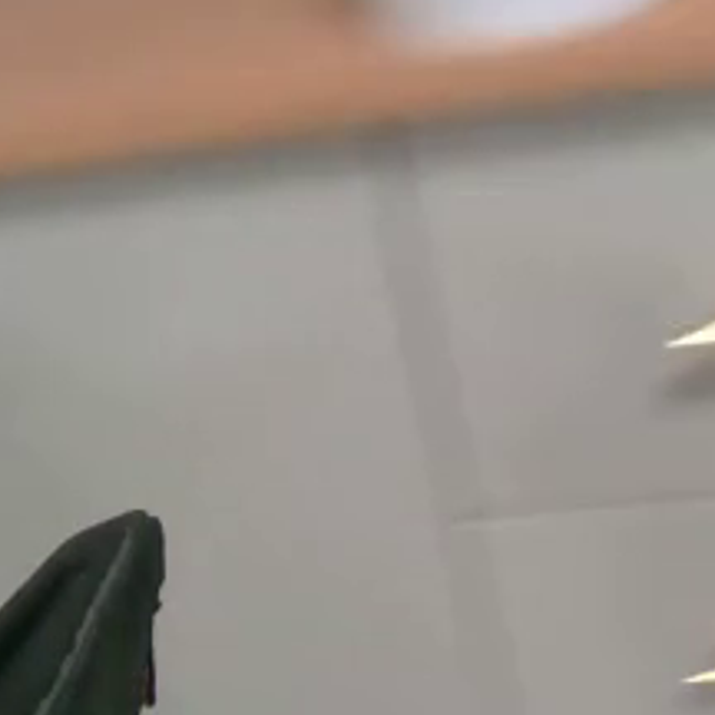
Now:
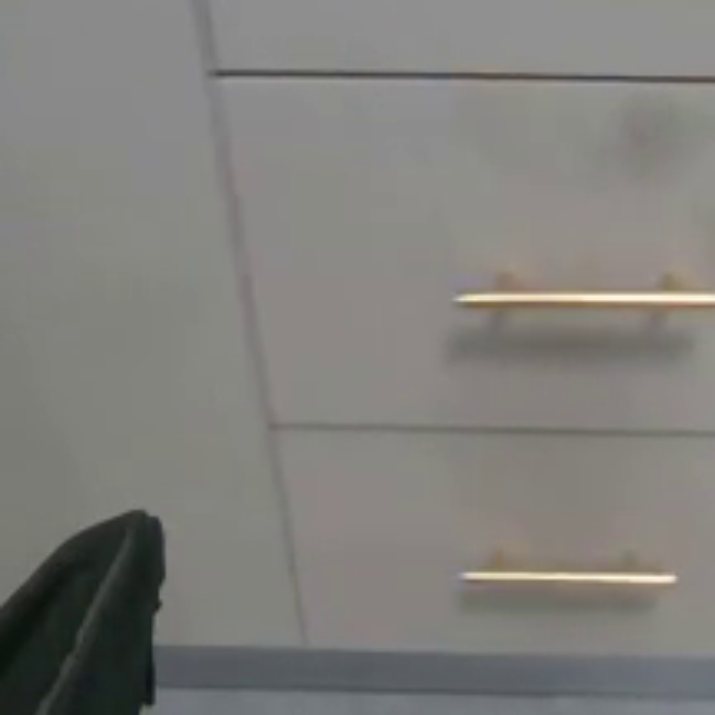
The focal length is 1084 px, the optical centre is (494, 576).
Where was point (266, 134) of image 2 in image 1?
[526, 575]
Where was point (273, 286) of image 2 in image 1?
[530, 685]
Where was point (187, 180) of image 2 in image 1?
[453, 614]
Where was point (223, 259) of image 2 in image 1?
[484, 669]
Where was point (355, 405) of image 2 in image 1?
out of view
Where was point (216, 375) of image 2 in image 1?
out of view
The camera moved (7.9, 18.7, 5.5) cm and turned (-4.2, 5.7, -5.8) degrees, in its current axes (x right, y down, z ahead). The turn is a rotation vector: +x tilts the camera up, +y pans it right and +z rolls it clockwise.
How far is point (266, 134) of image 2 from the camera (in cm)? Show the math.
Match in image 1: (526, 575)
Lens distortion: small
Without the rotation = (526, 575) rotated by (4.2, -5.7, 5.8) degrees = (422, 493)
Parallax in y = 493 - 134 = 359 px
Pixels from centre = 493 - 576 = -83 px
Depth = (focal length * move down - pixels from centre * move ahead) / parallax = (1084 * 18.7 - (-83) * 5.5) / 359 = (20270.8 - (-456.5)) / 359 = 20727.3 / 359 = 57.7 cm
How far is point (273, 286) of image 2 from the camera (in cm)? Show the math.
Match in image 1: (530, 685)
Lens distortion: small
Without the rotation = (530, 685) rotated by (4.2, -5.7, 5.8) degrees = (415, 603)
Parallax in y = 603 - 286 = 317 px
Pixels from centre = 603 - 576 = 27 px
Depth = (focal length * move down - pixels from centre * move ahead) / parallax = (1084 * 18.7 - 27 * 5.5) / 317 = (20270.8 - 148.5) / 317 = 20122.3 / 317 = 63.5 cm
